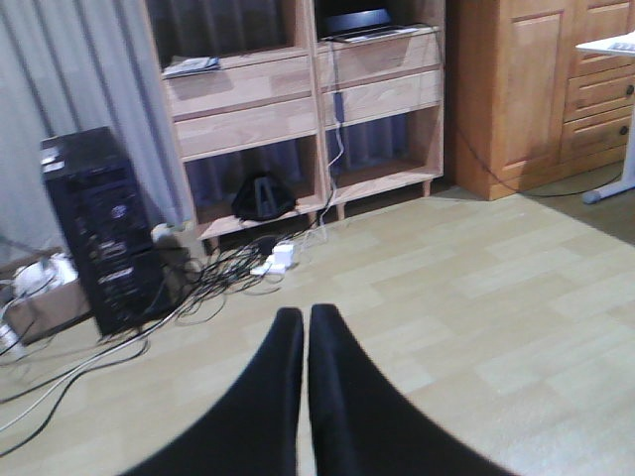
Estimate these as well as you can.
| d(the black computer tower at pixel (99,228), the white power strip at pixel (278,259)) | 2.2 feet |
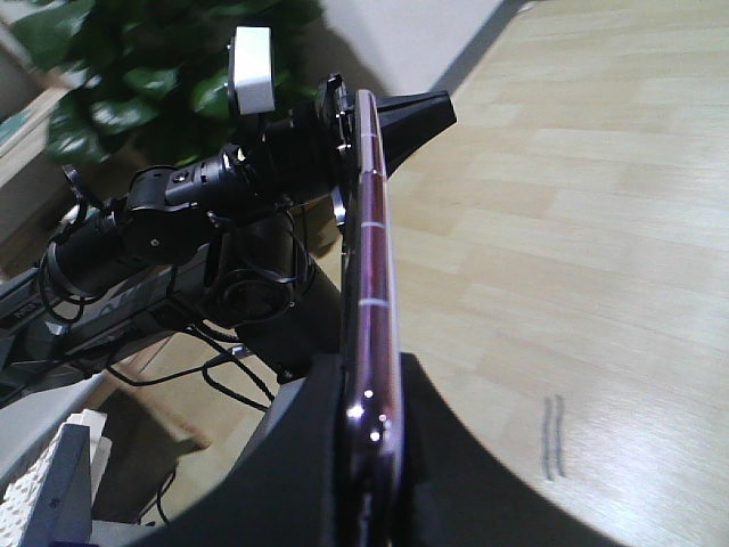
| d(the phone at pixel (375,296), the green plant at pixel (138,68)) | 5.0 feet |
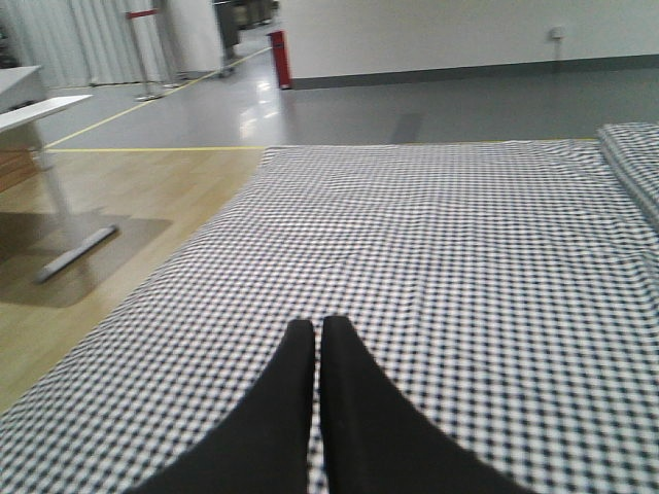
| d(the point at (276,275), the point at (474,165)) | 2.3 feet |
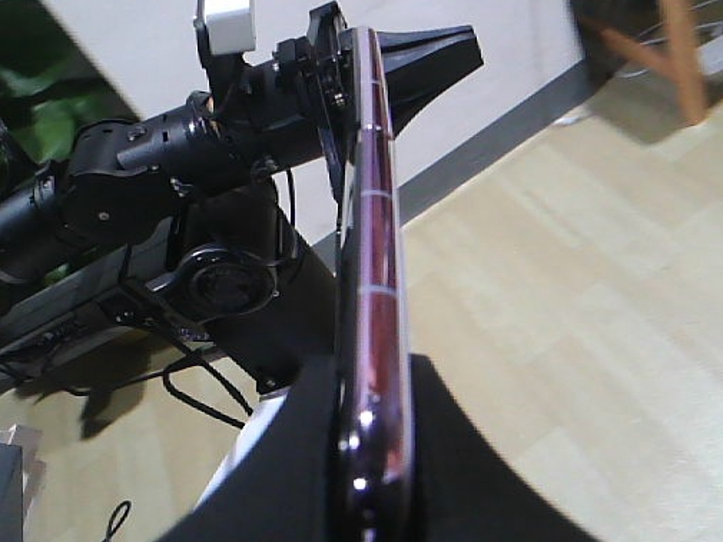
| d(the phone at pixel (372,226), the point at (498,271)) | 4.7 feet |
